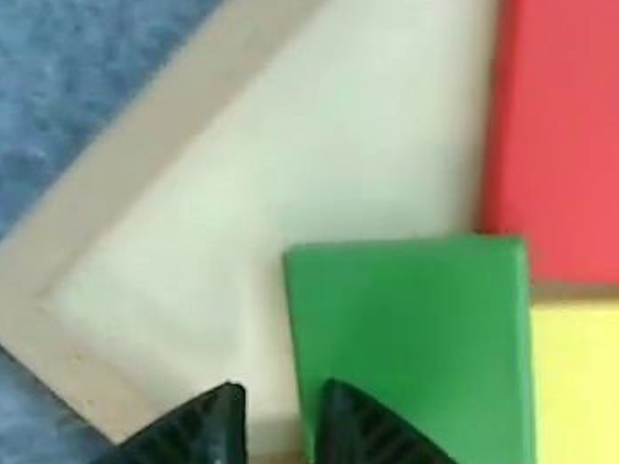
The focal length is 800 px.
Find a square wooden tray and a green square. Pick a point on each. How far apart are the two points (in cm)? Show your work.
Square wooden tray: pixel (180, 208), depth ≈ 12.4 cm
Green square: pixel (417, 320), depth ≈ 11.8 cm
Difference across the image ≈ 4.0 cm
Depth difference = 12.4 - 11.8 = 0.6 cm
Distance = √(difference across the image² + depth difference²) = √(4.0² + 0.6²) = 4.0 cm
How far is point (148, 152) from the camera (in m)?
0.117
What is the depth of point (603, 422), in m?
0.125
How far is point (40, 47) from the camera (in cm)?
12.1
